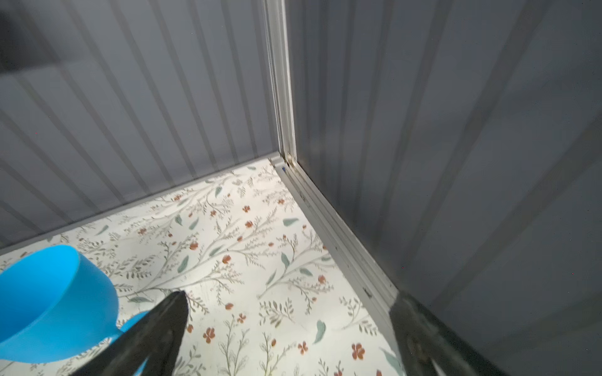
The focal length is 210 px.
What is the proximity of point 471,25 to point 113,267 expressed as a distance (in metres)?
0.557

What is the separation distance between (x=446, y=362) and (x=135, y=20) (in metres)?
0.513

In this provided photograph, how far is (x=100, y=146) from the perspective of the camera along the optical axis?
1.401ft

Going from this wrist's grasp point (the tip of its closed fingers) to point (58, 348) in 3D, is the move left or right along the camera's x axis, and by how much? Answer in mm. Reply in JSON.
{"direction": "left", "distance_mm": 201}

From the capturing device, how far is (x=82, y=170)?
438mm

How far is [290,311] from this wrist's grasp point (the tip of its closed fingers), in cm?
24.0

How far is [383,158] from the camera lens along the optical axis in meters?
0.274

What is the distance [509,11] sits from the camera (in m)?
0.130

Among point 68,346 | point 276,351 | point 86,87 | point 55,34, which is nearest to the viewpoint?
point 68,346

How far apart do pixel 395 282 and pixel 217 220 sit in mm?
342

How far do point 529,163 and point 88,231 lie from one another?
666 millimetres

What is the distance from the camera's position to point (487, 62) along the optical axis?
0.147 m

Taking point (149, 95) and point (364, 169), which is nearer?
point (364, 169)

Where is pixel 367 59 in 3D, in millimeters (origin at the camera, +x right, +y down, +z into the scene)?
(91, -136, 246)

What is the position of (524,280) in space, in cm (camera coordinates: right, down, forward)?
(19.0, 7.4, 17.1)

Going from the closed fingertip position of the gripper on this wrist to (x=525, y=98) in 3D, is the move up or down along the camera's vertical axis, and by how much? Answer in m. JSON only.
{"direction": "up", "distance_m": 0.101}

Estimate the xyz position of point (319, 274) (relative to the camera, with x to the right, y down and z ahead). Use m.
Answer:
(0.046, 0.136, 0.334)

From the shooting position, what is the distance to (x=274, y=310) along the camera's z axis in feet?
0.995

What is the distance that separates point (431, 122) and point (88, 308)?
1.179 feet

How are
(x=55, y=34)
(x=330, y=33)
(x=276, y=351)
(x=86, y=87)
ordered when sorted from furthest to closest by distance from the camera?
1. (x=86, y=87)
2. (x=55, y=34)
3. (x=330, y=33)
4. (x=276, y=351)

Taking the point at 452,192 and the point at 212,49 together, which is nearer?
the point at 452,192

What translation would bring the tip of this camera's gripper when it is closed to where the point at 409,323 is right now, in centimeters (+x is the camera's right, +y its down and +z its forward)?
(4.7, 0.0, -1.4)

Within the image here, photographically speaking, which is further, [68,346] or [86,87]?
[86,87]

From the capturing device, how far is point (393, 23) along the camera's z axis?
0.663ft

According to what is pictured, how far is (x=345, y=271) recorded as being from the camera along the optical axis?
1.093 ft

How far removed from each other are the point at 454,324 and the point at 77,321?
1.297 ft

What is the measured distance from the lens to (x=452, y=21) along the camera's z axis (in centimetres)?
15.8
